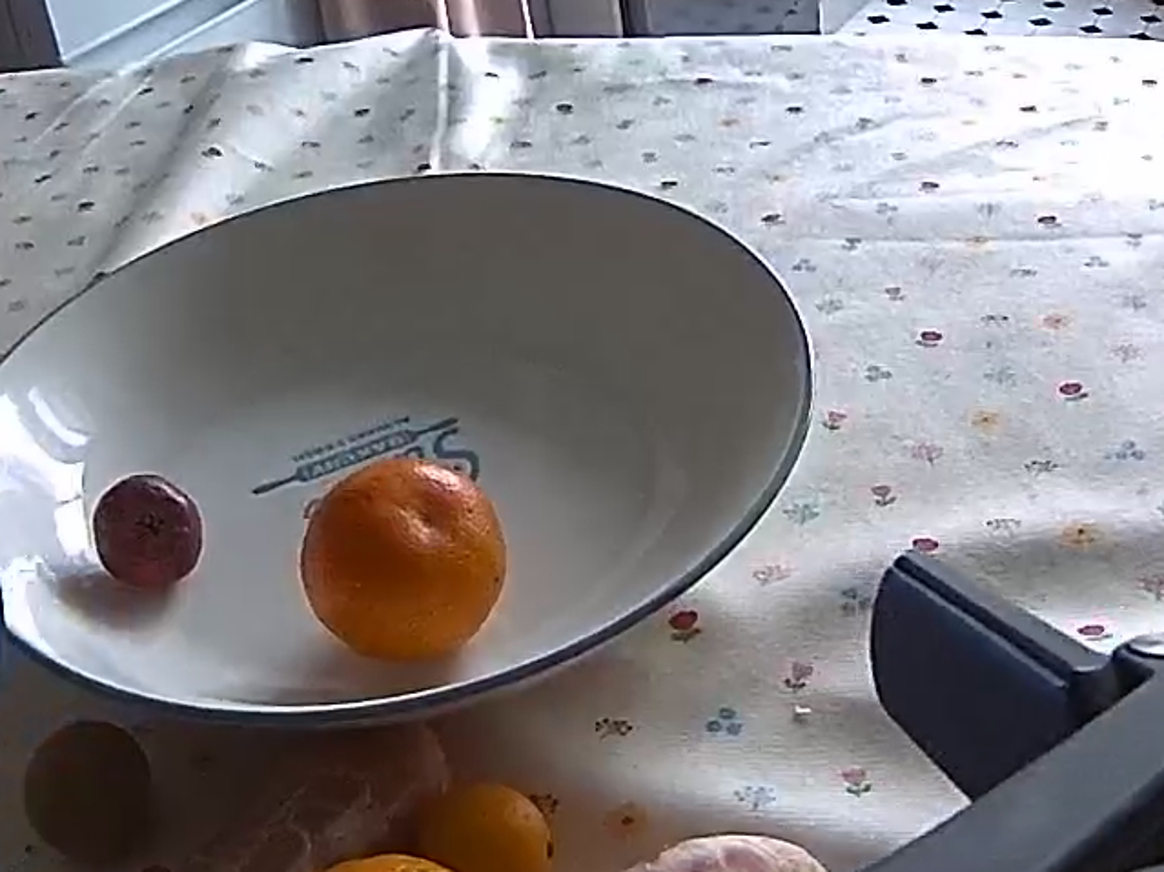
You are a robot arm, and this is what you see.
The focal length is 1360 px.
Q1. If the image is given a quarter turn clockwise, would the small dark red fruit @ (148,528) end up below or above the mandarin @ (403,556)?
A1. above

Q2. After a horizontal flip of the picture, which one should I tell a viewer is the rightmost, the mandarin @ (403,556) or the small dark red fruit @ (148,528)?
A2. the small dark red fruit

